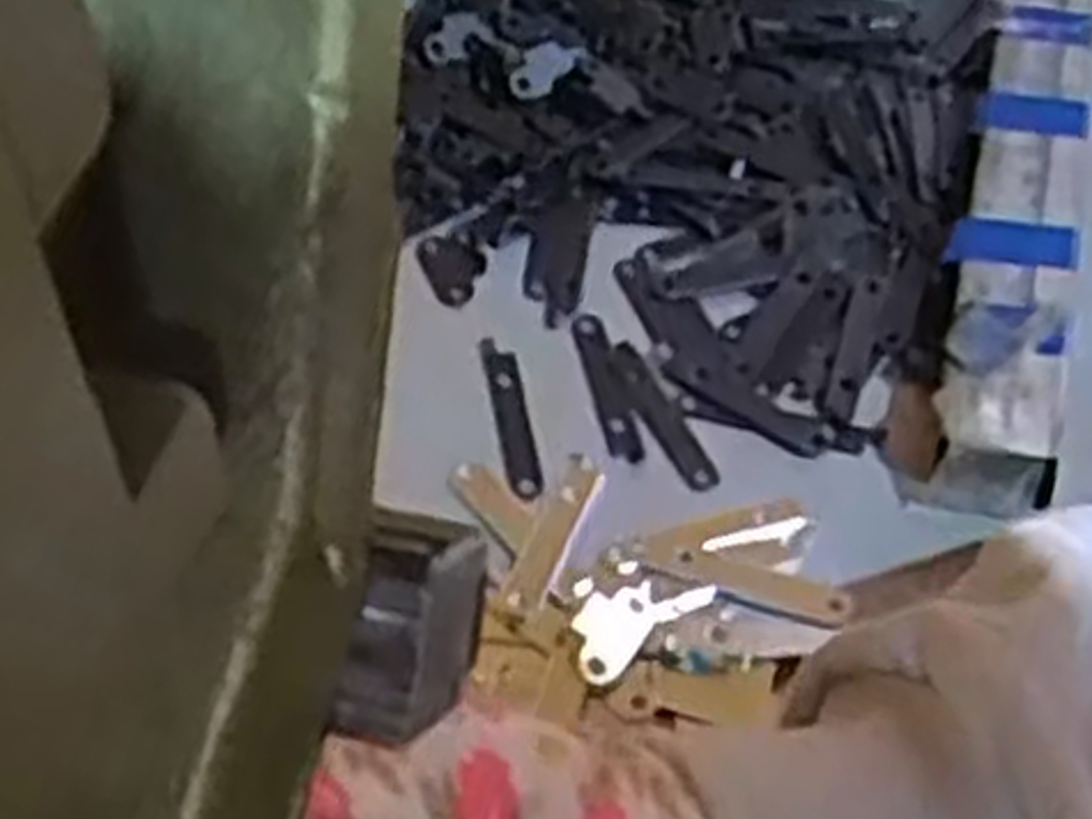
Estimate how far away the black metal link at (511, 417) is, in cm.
45.5
